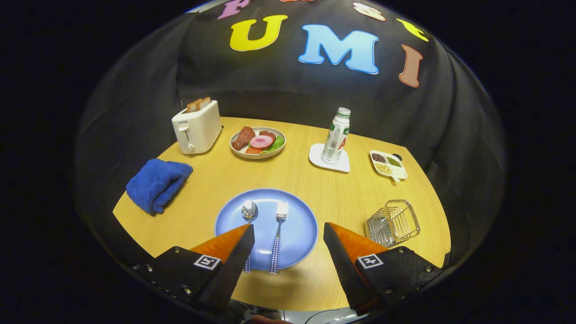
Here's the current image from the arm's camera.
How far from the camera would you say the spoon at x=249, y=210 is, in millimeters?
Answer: 291
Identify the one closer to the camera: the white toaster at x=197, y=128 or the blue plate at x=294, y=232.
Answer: blue plate
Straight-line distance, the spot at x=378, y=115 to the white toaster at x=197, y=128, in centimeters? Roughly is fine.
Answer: 77
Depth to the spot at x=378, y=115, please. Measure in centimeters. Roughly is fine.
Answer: 59
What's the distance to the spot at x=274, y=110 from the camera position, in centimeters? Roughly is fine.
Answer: 69
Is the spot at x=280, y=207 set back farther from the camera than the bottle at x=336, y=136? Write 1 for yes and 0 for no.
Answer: 0
